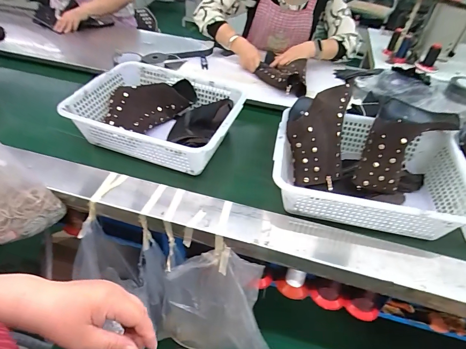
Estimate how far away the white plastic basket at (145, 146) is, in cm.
78.7
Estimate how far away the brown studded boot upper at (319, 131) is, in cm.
74.3
